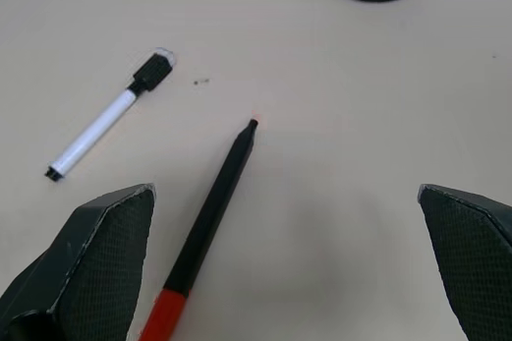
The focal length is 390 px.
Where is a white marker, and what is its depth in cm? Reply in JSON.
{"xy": [160, 63], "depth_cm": 25.1}
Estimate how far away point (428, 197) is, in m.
0.100
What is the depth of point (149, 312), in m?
0.169
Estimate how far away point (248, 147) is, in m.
0.200
